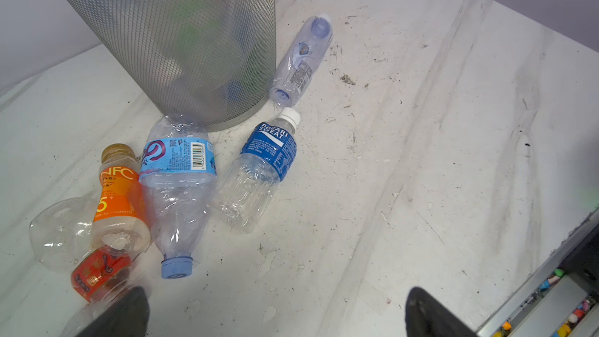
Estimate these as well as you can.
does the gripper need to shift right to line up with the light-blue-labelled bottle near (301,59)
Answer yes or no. yes
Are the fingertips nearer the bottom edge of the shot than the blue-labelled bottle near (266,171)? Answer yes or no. Yes.
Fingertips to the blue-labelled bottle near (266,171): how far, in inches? Right now, the blue-labelled bottle near (266,171) is 8.1 in from the gripper tips.
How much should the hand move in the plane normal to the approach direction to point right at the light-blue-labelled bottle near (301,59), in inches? The alignment correction needed for the light-blue-labelled bottle near (301,59) in the end effector's frame is 1.6 in right and 1.5 in up.
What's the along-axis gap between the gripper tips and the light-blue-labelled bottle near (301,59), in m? Only counting the approach direction, the light-blue-labelled bottle near (301,59) is forward of the fingertip plane by 0.350 m.
